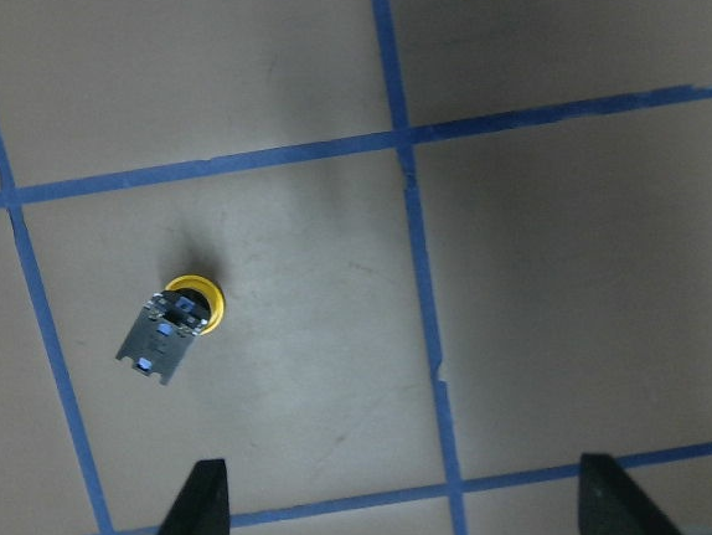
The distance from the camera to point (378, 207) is 14 inches.
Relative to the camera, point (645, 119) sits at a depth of 14 inches.
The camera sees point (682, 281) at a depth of 15 inches.
